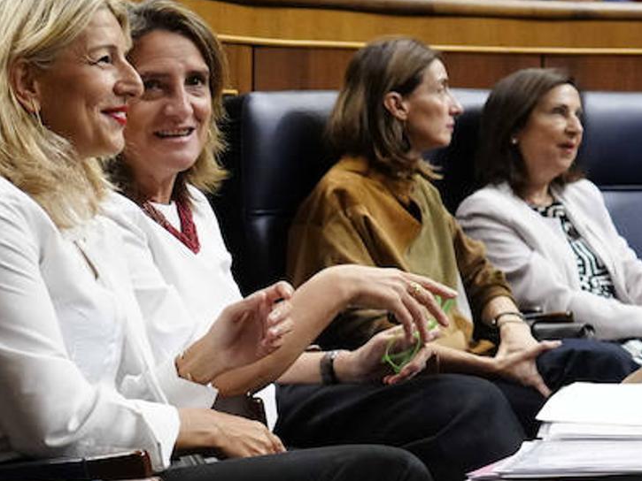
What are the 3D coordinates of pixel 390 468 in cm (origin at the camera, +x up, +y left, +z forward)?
(-14, -4, 94)

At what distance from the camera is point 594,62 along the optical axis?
2376 millimetres

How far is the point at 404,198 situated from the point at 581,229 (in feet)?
1.17

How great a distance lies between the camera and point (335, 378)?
4.75 ft

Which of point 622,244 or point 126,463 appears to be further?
point 622,244

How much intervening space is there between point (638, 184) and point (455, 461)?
88 centimetres

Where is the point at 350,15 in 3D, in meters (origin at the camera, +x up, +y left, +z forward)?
(0.33, -0.04, 2.21)

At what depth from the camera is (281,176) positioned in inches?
67.7

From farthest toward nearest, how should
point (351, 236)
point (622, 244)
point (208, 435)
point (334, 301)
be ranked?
point (622, 244) > point (351, 236) > point (334, 301) > point (208, 435)

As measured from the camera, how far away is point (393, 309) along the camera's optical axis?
1.24 m

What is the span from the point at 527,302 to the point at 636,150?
13.8 inches

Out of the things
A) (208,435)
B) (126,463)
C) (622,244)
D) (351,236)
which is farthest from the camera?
(622,244)

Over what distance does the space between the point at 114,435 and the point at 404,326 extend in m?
0.38

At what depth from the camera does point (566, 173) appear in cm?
204

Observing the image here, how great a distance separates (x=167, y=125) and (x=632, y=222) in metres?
0.97

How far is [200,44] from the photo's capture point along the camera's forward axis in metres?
1.40

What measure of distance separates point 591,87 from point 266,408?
4.03 ft

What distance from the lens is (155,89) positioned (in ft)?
4.49

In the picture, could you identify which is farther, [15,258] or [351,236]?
[351,236]

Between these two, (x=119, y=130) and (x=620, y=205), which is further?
(x=620, y=205)

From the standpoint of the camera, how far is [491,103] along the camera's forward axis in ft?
6.56

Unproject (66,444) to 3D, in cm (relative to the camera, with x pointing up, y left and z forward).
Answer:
(-13, 16, 91)

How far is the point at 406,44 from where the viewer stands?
6.12 ft
